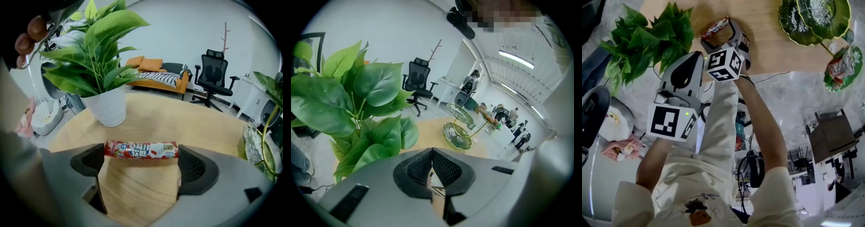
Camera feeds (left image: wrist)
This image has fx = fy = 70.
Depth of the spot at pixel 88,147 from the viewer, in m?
0.067 m

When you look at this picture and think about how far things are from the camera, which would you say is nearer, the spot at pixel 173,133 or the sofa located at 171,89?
the spot at pixel 173,133

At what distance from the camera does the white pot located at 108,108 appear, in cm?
13.2 cm

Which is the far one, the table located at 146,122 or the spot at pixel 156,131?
the table located at 146,122

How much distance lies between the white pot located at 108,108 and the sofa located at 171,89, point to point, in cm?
120.2 cm

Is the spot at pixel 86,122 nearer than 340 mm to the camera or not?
yep

